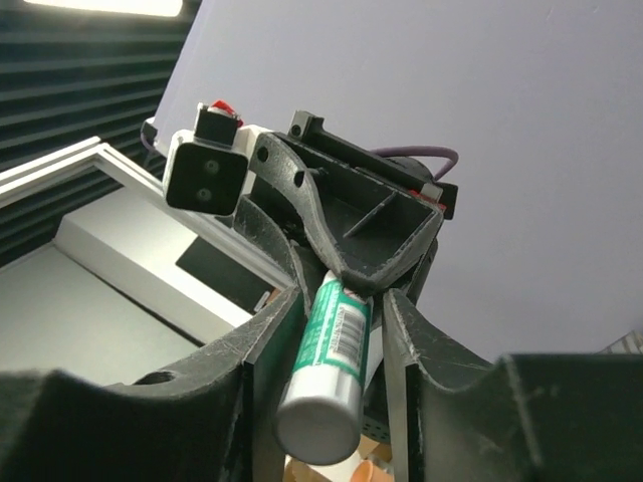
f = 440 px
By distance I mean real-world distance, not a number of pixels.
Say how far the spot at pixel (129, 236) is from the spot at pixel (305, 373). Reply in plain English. About 362.8 centimetres, straight-line.
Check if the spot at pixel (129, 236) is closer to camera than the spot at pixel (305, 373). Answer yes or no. no
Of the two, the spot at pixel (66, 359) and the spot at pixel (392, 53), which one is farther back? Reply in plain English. The spot at pixel (66, 359) is the more distant one.
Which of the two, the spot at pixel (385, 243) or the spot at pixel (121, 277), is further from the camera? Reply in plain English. Farther: the spot at pixel (121, 277)
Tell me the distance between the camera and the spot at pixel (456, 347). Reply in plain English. Around 8.6 centimetres.
